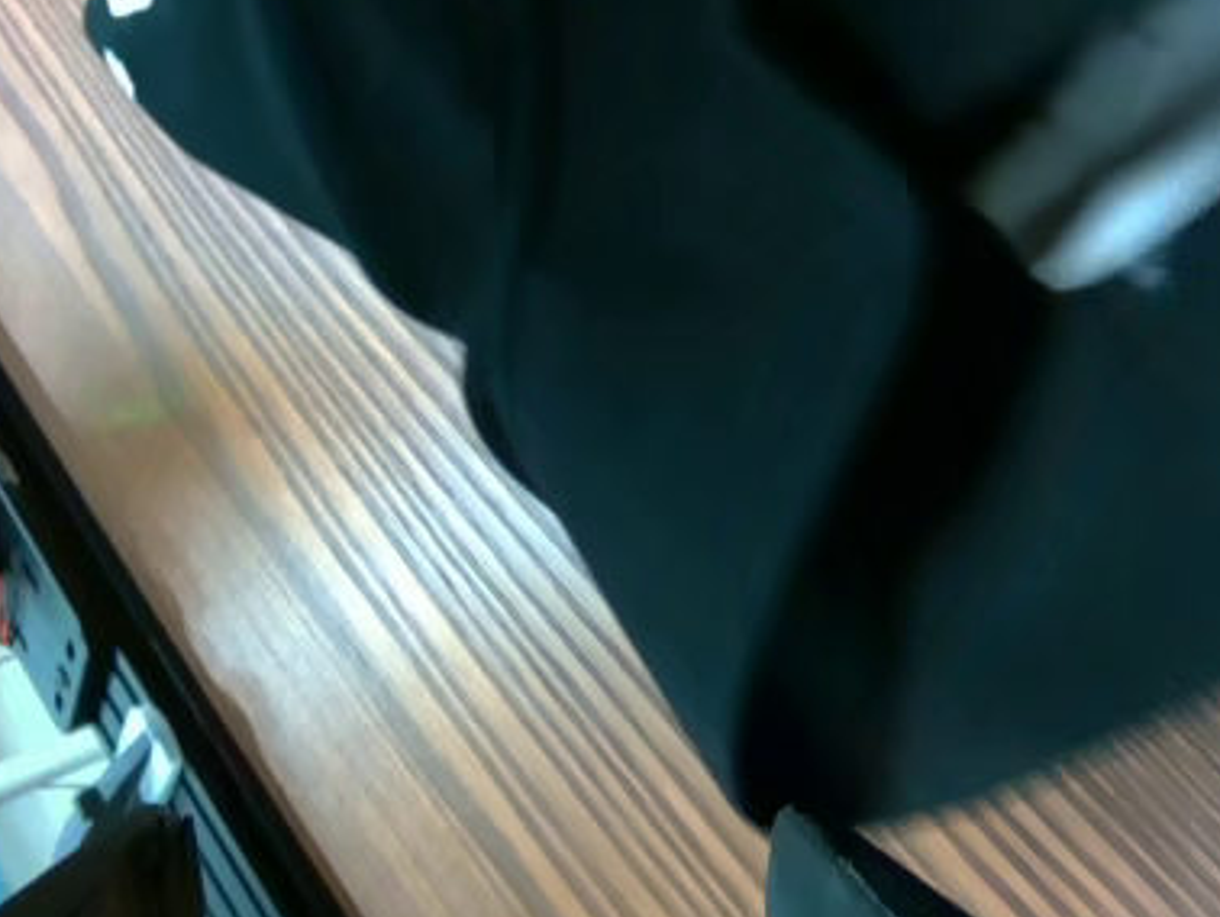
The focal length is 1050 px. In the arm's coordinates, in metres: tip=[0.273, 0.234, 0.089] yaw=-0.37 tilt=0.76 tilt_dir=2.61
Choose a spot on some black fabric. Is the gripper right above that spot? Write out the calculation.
Black fabric: pixel (763, 40)
Where the gripper would land: (928, 548)
Error right in the picture ≈ -0.032 m
Error up in the picture ≈ 0.076 m
Picture right, in the arm's axes = (cos(yaw), sin(yaw)) = (cos(-0.37), sin(-0.37)) = (0.932, -0.362)
Picture up, in the arm's axes = (-sin(yaw), cos(yaw)) = (0.362, 0.932)
Move = error right · picture right + error up · picture up = -0.032 · (0.932, -0.362) + 0.076 · (0.362, 0.932) = (-0.002, 0.082) m
Target = tip + move = (0.273, 0.234) + (-0.002, 0.082) = (0.271, 0.316) m
Length of the move = √((-0.002)² + 0.082²) = 0.082 m
Lined up (within 0.02 m)? 0.082 ≥ 0.02, so no
